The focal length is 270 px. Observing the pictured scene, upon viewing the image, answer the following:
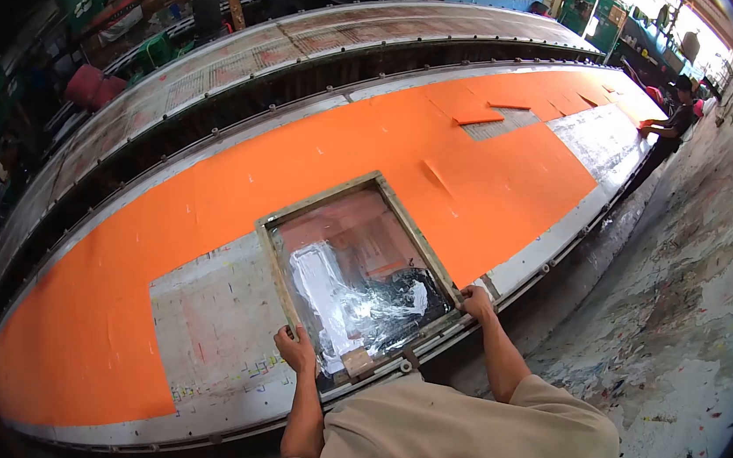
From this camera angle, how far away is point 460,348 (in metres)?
1.66

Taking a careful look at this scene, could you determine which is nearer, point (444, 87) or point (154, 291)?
point (154, 291)

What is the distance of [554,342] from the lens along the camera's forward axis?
1.12 m

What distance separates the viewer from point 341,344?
0.68 meters

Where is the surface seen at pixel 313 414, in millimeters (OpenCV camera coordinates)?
(-110, 381, 454)

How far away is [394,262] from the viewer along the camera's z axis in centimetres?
80.3

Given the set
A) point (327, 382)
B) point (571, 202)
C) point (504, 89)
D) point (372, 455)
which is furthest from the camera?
point (504, 89)

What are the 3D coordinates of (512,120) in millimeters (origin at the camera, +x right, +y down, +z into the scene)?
(740, -552, 1145)

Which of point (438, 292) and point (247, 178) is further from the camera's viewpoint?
point (247, 178)

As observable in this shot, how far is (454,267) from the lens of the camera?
32.45 inches

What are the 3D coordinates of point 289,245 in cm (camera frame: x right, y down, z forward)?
(-24.2, 5.2, 83.0)

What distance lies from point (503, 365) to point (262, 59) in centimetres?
201.5

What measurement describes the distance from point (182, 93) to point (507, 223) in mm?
2031

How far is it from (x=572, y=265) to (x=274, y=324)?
75.75 inches

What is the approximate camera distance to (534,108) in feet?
3.99

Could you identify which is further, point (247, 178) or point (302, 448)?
point (247, 178)

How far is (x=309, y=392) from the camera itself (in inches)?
19.94

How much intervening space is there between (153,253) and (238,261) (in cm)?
43.2

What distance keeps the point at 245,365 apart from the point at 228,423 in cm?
19.4

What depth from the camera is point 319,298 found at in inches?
29.22

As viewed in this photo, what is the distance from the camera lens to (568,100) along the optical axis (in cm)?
131.7

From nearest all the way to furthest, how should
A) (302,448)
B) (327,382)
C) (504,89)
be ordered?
(302,448) < (327,382) < (504,89)

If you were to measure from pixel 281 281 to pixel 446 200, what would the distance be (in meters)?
0.62
